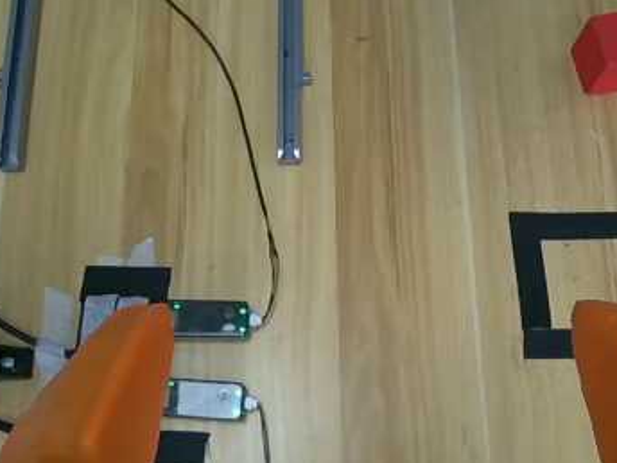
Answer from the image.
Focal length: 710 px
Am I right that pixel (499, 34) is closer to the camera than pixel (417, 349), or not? Nope
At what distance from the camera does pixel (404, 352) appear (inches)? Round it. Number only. 18
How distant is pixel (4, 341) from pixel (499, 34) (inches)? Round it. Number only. 16
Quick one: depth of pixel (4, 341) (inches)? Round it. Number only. 18
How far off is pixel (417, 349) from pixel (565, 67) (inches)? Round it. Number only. 9
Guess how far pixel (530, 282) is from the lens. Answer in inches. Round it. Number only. 18
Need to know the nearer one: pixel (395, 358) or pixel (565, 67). pixel (395, 358)
